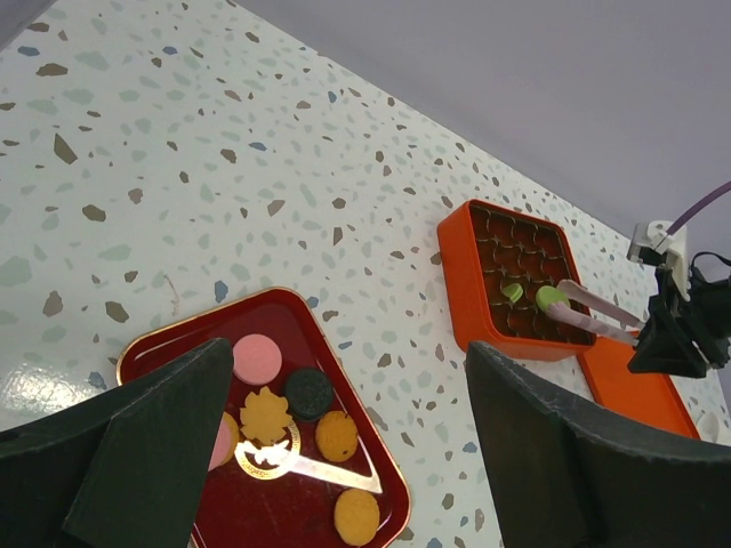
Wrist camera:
**In relation to the orange box @ column 493, row 246, is the red tray @ column 282, row 513 right or left in the image?**
left

**If a person carried the orange box @ column 493, row 246 to the red tray @ column 282, row 513, would they be moving it farther from the camera or closer to the camera?**
closer

**Answer down or up: on screen, which way is the red tray @ column 282, row 513 from the orange box @ column 493, row 246?**
down

